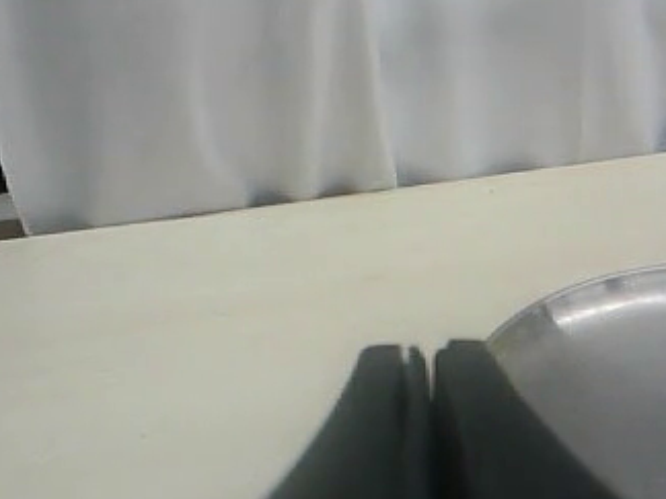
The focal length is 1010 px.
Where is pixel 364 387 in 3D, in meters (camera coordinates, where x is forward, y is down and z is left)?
(0.103, 0.014, -0.003)

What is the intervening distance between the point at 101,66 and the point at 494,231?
0.266 meters

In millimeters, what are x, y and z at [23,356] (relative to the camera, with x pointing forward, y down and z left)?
(563, 56, 163)

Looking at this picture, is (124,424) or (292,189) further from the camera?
(292,189)

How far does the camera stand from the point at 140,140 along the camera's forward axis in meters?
0.669

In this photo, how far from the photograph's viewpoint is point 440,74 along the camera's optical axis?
2.180 ft

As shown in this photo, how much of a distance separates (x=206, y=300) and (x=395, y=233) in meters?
0.127

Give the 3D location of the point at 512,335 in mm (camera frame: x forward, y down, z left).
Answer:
(491, 42, -88)

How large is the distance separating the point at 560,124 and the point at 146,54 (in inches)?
10.99

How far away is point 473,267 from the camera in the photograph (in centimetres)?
58.8

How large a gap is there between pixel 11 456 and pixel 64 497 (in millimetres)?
45

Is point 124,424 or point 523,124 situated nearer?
point 124,424

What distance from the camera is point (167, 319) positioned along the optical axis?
22.82 inches

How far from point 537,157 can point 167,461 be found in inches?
13.92

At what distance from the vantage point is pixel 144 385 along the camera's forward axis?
0.525m

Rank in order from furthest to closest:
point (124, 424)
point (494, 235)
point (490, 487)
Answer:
point (494, 235) > point (124, 424) > point (490, 487)

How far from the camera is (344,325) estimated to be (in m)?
0.551

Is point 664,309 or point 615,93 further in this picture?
point 615,93

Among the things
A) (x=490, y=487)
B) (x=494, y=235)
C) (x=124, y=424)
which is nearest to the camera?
(x=490, y=487)

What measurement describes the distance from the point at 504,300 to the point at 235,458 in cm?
17.5

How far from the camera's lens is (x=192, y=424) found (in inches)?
19.41

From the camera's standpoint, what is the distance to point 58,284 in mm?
629

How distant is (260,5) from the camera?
625mm
